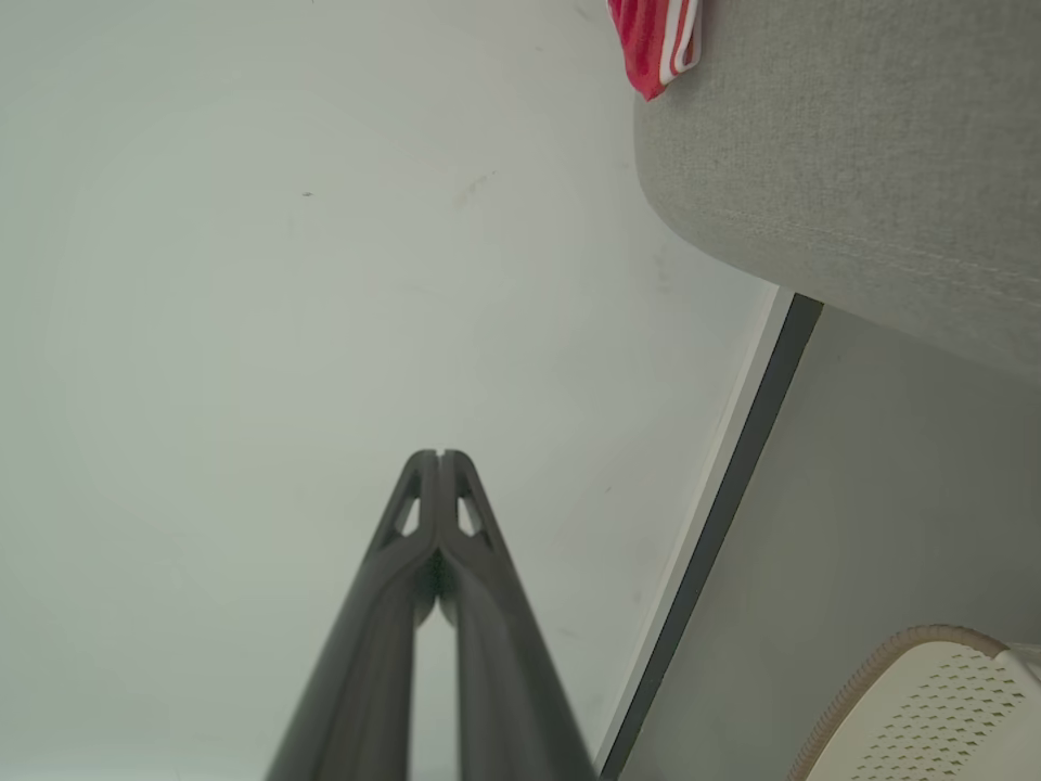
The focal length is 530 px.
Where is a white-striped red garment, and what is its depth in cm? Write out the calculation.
Pixel: (662, 63)
Endpoints: (624, 50), (698, 50)
Span in the image = 698 - 624 = 74 px
Actual span ≈ 3.8 cm
Distance from the camera = focal length × actual span / span in the image = 530 × 3.8 / 74 = 27.2 cm
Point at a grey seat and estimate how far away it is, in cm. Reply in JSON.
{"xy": [888, 150], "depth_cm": 17.4}
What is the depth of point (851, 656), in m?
0.548
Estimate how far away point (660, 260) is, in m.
0.579
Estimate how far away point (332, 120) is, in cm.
50.0
